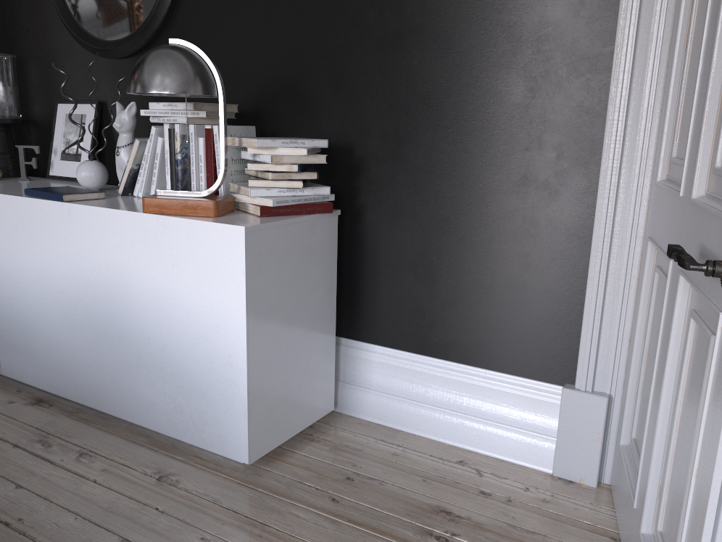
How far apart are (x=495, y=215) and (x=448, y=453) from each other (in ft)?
3.01

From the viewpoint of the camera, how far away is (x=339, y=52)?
250 cm

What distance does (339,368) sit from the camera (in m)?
2.75

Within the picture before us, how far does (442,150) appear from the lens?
236 cm

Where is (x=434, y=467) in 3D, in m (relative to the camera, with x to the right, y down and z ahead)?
(0.27, 0.72, 2.34)

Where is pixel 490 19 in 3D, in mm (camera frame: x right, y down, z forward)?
(437, -848, 2188)

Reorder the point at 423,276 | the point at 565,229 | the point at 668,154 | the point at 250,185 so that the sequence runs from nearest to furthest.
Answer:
the point at 668,154
the point at 565,229
the point at 250,185
the point at 423,276

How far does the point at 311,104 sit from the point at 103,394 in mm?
1439

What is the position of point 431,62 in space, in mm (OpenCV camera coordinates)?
(253, -745, 2321)

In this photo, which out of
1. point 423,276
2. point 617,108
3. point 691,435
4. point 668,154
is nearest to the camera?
point 691,435

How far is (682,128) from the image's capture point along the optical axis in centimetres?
174

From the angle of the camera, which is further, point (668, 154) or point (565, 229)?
point (565, 229)

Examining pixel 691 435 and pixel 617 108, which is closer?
pixel 691 435

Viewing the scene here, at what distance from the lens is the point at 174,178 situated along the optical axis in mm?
2576

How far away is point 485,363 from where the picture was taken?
2419mm

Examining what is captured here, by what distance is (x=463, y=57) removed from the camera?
2.26 metres

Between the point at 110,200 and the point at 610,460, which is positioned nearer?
the point at 610,460

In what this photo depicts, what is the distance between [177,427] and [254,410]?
37 cm

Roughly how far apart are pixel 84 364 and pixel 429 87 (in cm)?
175

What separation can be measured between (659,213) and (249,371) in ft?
4.49

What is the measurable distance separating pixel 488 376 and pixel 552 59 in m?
1.14

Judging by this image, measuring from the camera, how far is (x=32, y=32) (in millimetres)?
3414

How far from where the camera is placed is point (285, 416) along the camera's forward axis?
2392 millimetres
